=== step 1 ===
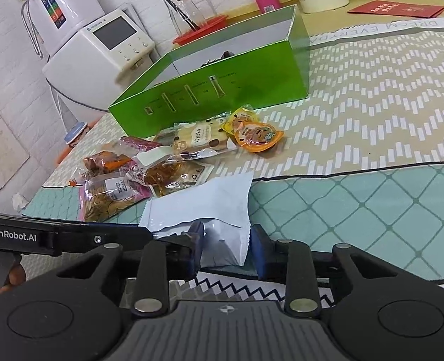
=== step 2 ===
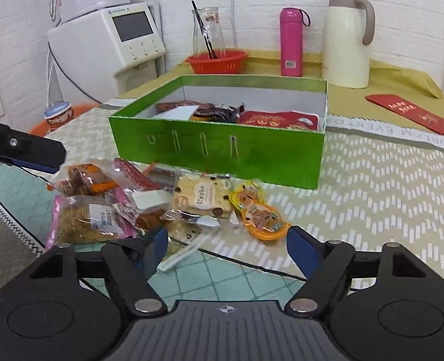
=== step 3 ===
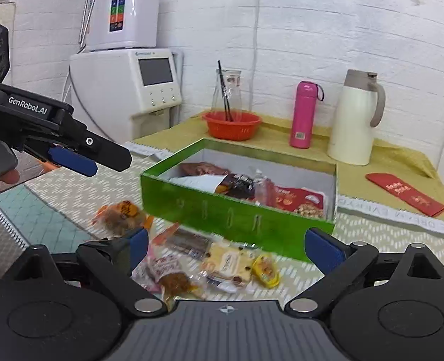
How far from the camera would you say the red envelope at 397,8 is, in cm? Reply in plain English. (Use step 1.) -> It's roughly 35.7 cm from the lens.
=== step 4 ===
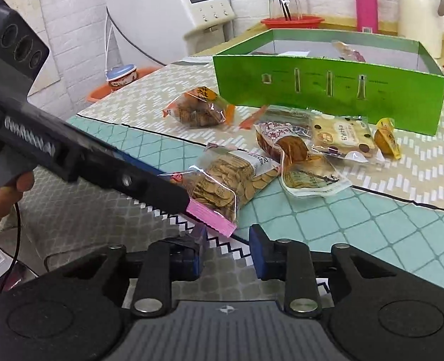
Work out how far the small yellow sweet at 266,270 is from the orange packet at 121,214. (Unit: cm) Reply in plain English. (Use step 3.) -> Straight line: 19.8 cm.
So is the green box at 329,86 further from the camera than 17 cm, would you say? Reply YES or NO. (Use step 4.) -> YES
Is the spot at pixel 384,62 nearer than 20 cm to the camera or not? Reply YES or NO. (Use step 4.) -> NO
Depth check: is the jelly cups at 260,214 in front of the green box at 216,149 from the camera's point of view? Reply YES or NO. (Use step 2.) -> YES
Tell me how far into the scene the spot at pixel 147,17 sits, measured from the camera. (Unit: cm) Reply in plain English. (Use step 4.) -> Estimated at 76.2 cm.
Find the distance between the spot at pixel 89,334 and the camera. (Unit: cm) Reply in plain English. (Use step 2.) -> Estimated at 4.3 cm.
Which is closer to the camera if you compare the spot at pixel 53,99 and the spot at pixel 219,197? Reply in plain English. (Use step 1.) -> The spot at pixel 219,197 is nearer the lens.
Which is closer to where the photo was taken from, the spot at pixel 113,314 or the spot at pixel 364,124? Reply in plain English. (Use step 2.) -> the spot at pixel 113,314
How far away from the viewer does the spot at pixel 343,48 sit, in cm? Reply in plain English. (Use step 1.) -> Close to 31.1 cm.
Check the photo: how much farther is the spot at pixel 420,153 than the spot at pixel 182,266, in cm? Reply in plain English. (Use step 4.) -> About 11.1 cm further away.
